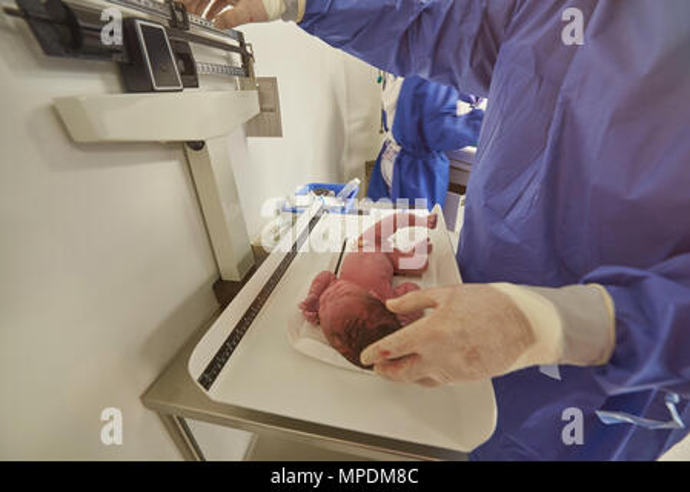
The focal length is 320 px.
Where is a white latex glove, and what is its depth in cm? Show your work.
Pixel: (494, 331)
Opposite edges: (364, 349), (610, 319)
Size in pixels = sqrt((610 - 364)^2 + (349 - 319)^2) = 248 px
Physical size ≈ 27.8 cm
Depth = focal length * physical size / size in pixels = 320 * 27.8 / 248 = 35.9 cm
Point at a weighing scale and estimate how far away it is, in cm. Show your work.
Pixel: (318, 385)
Opposite edges: (229, 305), (494, 428)
Size in pixels = sqrt((494 - 229)^2 + (428 - 305)^2) = 292 px
Physical size ≈ 40.5 cm
Depth = focal length * physical size / size in pixels = 320 * 40.5 / 292 = 44.4 cm
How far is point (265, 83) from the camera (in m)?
0.641
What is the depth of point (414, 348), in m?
0.378
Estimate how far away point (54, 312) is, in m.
0.351
